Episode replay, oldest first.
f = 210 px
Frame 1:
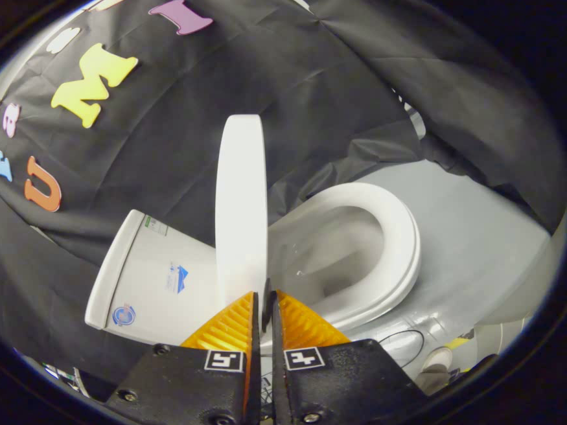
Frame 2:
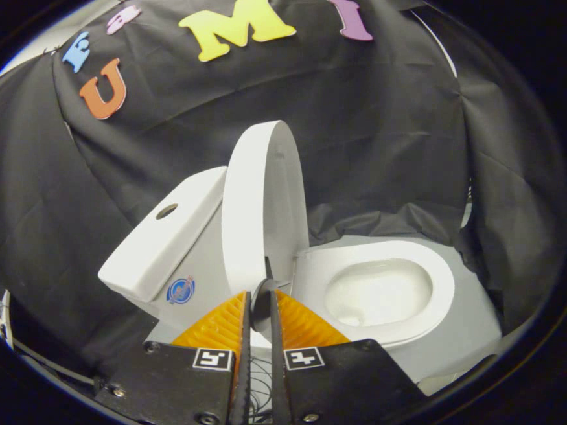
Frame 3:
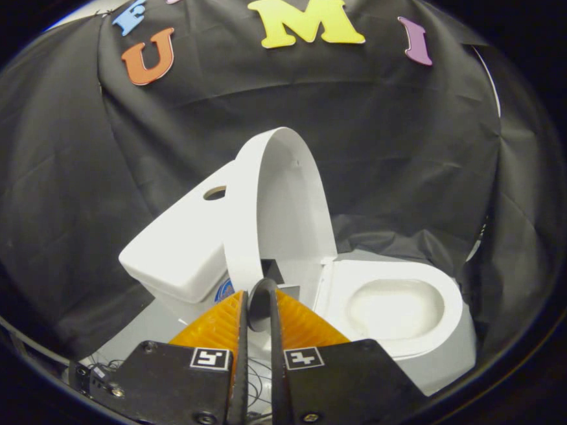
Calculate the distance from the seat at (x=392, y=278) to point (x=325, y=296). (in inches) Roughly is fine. Approx. 8 inches.
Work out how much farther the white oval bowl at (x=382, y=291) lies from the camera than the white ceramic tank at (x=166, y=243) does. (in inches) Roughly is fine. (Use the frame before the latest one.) Approx. 11 inches.
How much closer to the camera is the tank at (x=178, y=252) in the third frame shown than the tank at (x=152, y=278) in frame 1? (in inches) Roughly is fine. 7 inches.
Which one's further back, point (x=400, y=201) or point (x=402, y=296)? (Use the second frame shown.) Point (x=400, y=201).
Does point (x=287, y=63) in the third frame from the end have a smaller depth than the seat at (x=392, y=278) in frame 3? No.
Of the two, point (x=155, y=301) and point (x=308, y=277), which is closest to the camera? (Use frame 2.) Point (x=155, y=301).
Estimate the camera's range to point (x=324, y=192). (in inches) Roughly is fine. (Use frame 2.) Approx. 43 inches.
